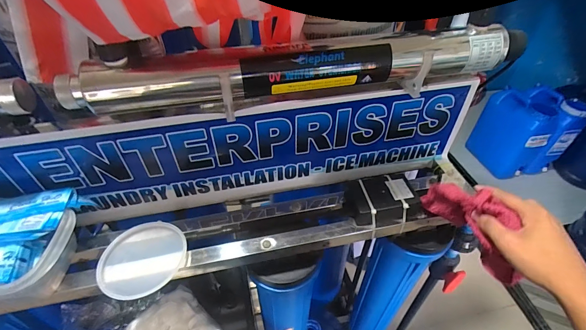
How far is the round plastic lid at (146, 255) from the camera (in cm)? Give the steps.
Edges: (97, 263), (184, 262)
True span ~ 11.8 cm
Span in pixels = sqrt((184 - 97)**2 + (263 - 262)**2) = 87 px
Focal length ~ 310 px
Distance from the camera = focal length * true span / span in pixels = 310 * 11.8 / 87 = 42.0 cm
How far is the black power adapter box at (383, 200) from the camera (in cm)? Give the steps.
Edges: (344, 201), (420, 201)
True span ~ 11.6 cm
Span in pixels = 420 - 344 = 76 px
Distance from the camera = focal length * true span / span in pixels = 310 * 11.6 / 76 = 47.3 cm
